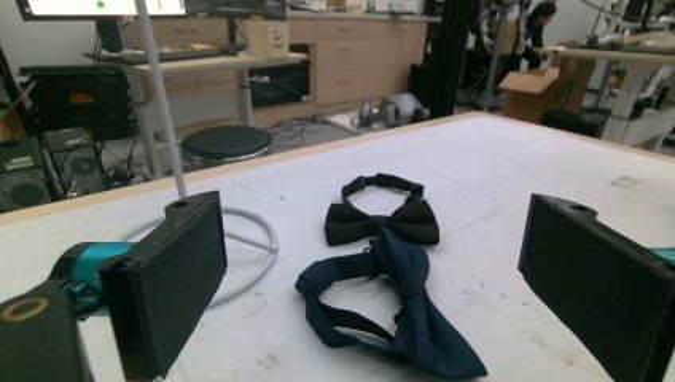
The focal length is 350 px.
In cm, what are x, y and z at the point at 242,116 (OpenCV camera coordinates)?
(-56.0, -43.5, 203.3)

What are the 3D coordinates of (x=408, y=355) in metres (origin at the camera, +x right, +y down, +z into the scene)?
(0.037, 0.087, 0.182)

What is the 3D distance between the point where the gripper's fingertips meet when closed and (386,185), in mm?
287

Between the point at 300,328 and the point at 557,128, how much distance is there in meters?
2.276

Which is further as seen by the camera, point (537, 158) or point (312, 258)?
point (537, 158)

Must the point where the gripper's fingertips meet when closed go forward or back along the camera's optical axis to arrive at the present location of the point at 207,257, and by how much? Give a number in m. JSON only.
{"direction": "back", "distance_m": 0.030}

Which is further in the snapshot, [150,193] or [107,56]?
[107,56]

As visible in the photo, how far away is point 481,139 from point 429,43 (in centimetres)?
331.4

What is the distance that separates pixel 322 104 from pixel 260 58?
1.547 meters

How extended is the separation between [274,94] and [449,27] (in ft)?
5.527

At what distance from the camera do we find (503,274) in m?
0.268

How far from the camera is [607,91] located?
3.991 metres

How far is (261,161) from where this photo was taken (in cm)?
51.9

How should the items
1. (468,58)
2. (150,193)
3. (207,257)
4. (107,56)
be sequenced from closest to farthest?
(207,257), (150,193), (107,56), (468,58)

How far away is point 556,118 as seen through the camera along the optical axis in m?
2.004

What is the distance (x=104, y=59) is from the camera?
1326mm

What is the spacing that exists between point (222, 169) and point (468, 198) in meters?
0.325

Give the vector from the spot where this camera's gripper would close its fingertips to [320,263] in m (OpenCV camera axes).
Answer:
(-0.022, 0.044, 0.132)

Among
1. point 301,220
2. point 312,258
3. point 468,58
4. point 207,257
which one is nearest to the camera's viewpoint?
point 207,257

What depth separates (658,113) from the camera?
196.6cm

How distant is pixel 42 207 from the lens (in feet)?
1.232

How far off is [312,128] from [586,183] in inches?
97.47

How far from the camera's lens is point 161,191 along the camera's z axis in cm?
38.1

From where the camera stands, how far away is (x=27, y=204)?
1.146 meters

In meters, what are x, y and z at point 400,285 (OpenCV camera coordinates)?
(0.041, 0.063, 0.229)

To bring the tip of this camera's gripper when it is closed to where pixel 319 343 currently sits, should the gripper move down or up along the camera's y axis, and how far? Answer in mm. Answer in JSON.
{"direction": "down", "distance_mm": 85}

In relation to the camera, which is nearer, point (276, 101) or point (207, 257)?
point (207, 257)
